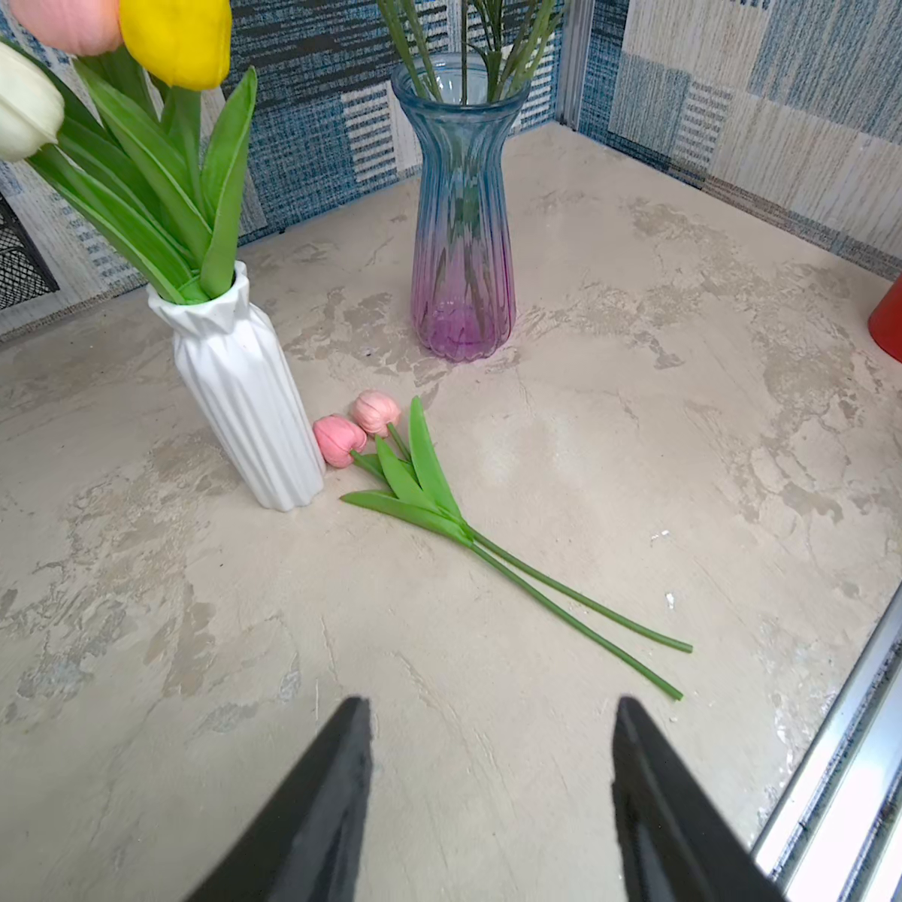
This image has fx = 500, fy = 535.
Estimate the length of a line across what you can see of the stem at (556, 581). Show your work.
True size ≈ 16.8 cm
Edge pixels: (474, 538), (689, 652)
Apparent size = √((689 - 474)² + (652 - 538)²) = 243 px
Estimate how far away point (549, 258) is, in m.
0.624
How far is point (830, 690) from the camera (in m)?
0.333
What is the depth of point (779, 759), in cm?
30.8
